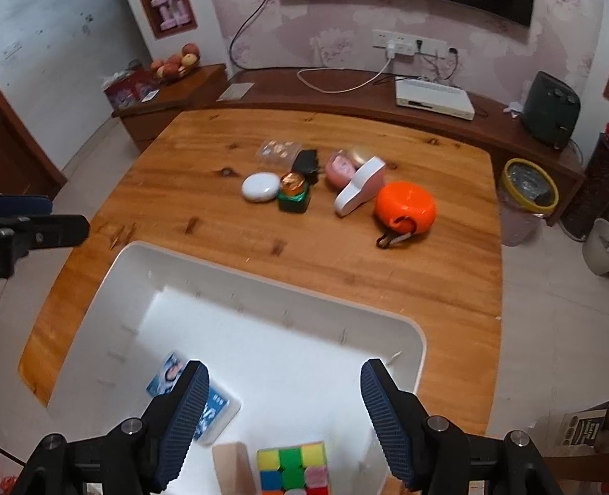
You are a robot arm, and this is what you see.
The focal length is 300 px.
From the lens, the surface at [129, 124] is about 1.220 m away.
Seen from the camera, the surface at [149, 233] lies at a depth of 0.400 m.
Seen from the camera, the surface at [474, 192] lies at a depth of 0.396 m.
